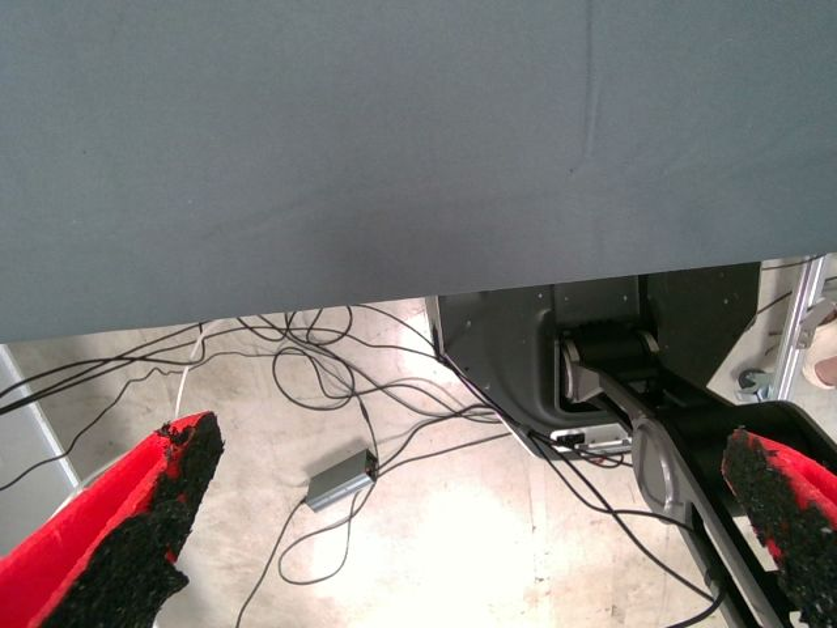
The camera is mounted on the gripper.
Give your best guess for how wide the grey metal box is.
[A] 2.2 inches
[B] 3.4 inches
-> [B]
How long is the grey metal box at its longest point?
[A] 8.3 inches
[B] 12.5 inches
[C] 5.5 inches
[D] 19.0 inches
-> [A]
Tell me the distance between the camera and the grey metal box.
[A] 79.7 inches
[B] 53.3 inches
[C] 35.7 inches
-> [B]
